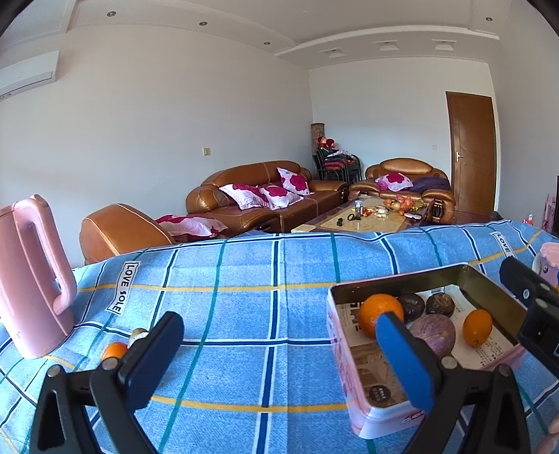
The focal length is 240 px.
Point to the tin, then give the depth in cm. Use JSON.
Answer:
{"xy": [343, 367], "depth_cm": 15.1}

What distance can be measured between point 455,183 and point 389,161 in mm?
1250

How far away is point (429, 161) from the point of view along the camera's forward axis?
3.252 m

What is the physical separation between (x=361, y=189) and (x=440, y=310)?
10.406 ft

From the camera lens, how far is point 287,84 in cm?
355.2

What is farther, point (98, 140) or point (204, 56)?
point (204, 56)

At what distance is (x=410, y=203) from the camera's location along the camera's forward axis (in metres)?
1.713

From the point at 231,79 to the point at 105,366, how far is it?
3369 millimetres

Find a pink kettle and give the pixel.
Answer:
(26, 275)

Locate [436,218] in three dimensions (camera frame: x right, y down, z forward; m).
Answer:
(2.008, -0.150, 2.506)

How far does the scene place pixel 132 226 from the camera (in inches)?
36.93

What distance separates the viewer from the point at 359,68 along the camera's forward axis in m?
3.410

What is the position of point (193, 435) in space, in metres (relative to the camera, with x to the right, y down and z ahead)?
(-0.066, 0.155, 0.114)

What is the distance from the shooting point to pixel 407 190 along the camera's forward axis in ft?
9.393

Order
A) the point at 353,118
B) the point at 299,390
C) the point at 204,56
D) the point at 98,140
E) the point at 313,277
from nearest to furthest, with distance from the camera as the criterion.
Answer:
1. the point at 299,390
2. the point at 313,277
3. the point at 98,140
4. the point at 204,56
5. the point at 353,118

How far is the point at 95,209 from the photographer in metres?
1.617

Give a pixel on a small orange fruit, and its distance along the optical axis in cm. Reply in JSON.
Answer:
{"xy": [114, 350], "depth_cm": 16.8}

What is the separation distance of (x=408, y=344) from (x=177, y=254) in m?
0.327

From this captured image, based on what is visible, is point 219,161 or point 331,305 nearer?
point 331,305

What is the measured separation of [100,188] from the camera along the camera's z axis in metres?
1.644
